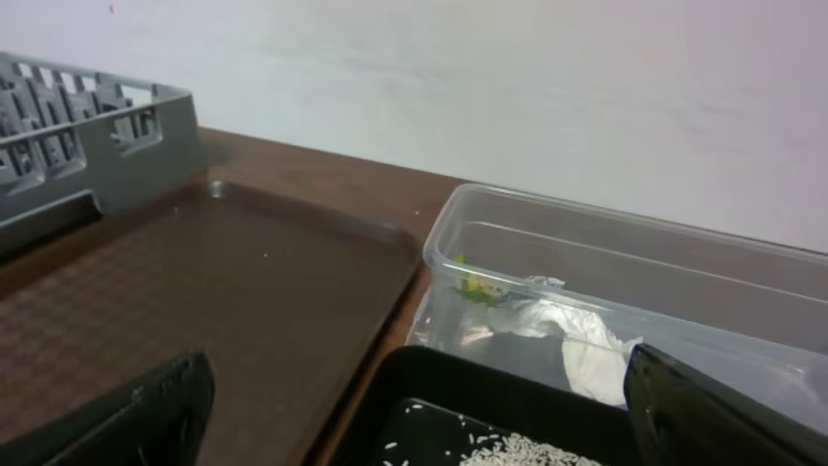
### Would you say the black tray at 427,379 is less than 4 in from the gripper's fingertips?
no

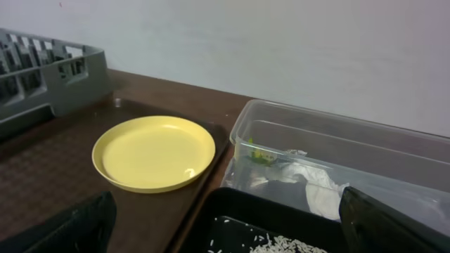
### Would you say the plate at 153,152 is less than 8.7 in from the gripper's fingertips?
no

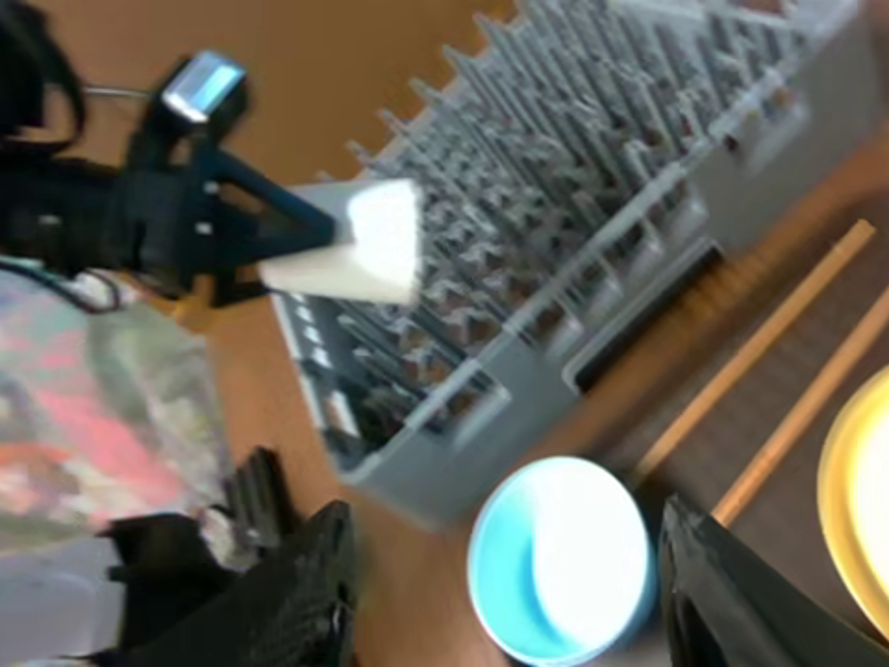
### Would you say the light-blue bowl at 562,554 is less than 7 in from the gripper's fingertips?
no

